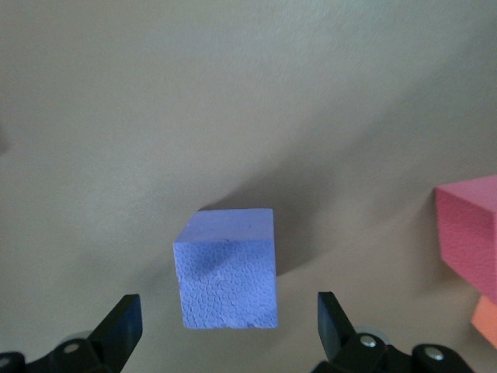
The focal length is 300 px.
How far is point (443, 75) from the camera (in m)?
0.20
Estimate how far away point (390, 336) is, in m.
0.24
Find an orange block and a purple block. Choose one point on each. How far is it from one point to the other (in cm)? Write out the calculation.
Orange block: at (484, 320), depth ≈ 22.7 cm
Purple block: at (225, 262), depth ≈ 15.9 cm
Gap across the image ≈ 20.0 cm
Depth gap = 22.7 - 15.9 = 6.8 cm
Distance = √(gap across the image² + depth gap²) = √(20.0² + 6.8²) = 21.1 cm
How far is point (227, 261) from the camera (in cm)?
15.9
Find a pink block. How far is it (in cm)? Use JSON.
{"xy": [467, 203], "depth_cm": 18.4}
